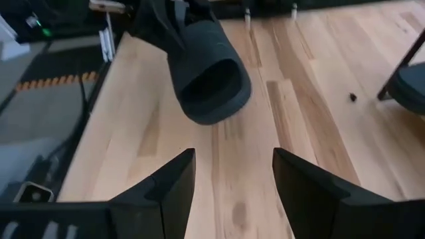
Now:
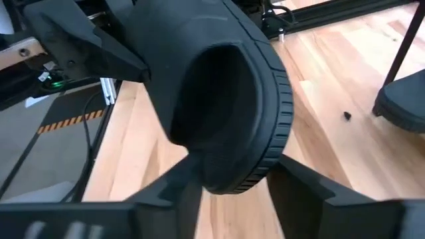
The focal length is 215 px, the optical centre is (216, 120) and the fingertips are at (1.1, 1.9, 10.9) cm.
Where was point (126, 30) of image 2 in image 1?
out of view
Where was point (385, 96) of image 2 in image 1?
[401, 80]
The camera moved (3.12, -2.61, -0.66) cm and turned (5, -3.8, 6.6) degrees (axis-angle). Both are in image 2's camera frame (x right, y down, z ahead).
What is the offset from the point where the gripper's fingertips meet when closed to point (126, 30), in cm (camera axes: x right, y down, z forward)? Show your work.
Same point in image 1: out of view, so can't triangulate
Depth by eye ≈ 12.5 cm
Right of the camera = (x - centre x) · depth / focal length = (126 - 216) · 12.5 / 215 = -5.2 cm
Down from the camera = (y - centre y) · depth / focal length = (30 - 120) · 12.5 / 215 = -5.2 cm
From the fingertips = (right, down, depth) - fingertips = (-5.2, -5.2, 12.5) - (1.1, 1.9, 10.9) = (-6.3, -7.1, 1.6) cm
Between the fingers? no
